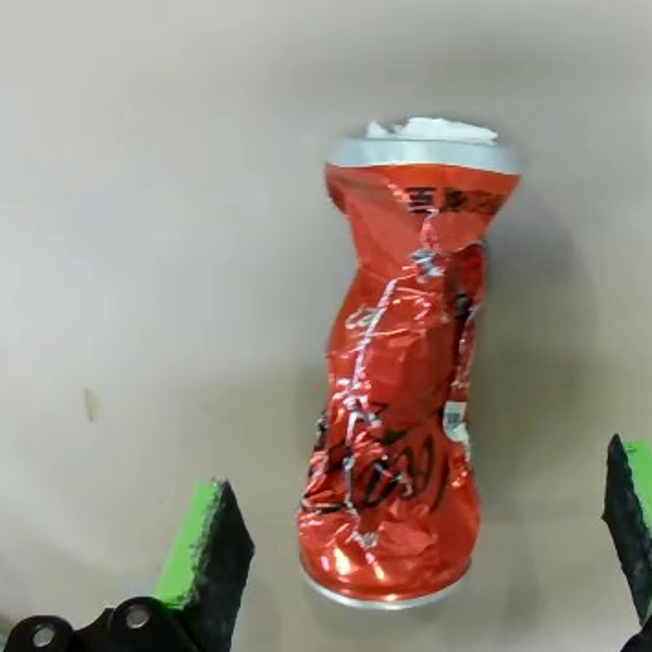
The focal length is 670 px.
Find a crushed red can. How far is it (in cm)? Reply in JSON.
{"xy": [390, 517], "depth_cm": 16.4}
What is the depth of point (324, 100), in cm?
19.4
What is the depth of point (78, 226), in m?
0.214
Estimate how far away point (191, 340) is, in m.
0.214
